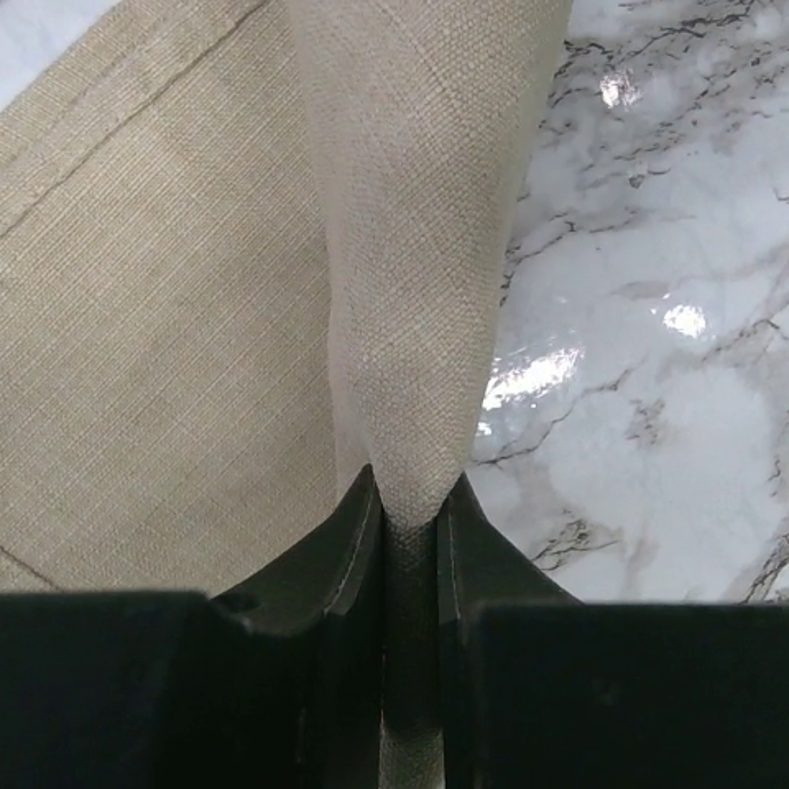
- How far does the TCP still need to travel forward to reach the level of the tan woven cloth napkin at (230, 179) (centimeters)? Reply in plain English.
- That'd be 6.2 cm.
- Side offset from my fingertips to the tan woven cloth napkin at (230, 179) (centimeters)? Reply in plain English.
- Estimate: 4.6 cm to the left.
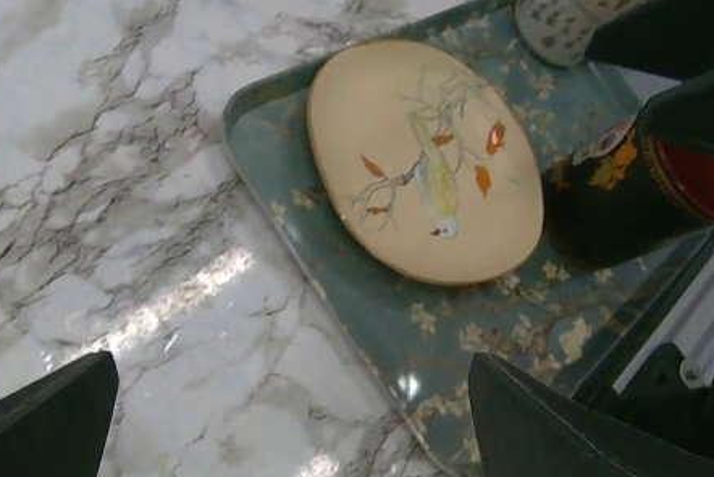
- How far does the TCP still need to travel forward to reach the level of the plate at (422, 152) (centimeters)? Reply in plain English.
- That'd be 30.6 cm.
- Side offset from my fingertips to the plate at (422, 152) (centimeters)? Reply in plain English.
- Estimate: 8.6 cm to the right.
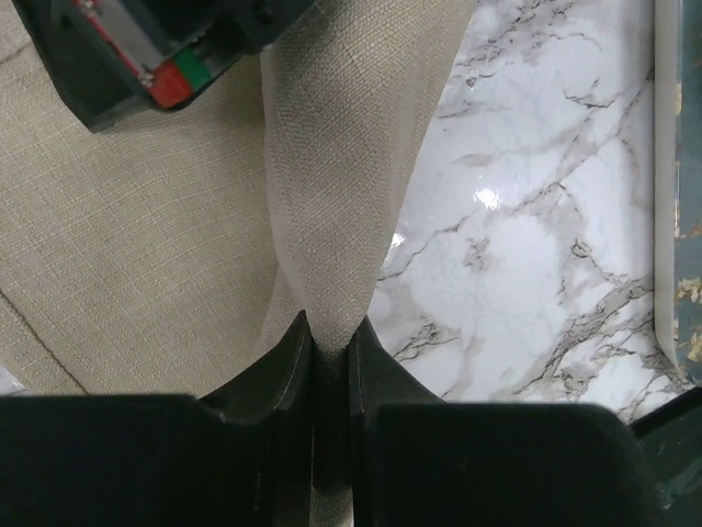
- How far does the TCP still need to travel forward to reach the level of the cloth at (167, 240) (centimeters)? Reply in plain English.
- That'd be 2.3 cm.
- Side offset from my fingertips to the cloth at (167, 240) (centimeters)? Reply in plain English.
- Estimate: 5.9 cm to the left.
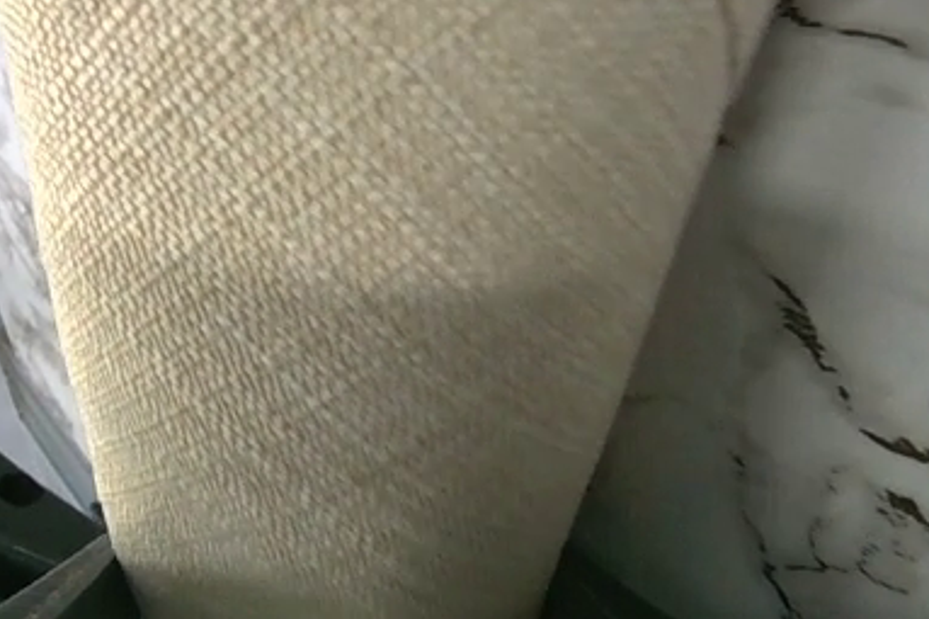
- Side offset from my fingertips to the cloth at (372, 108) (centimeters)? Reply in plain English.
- Estimate: 0.6 cm to the right.
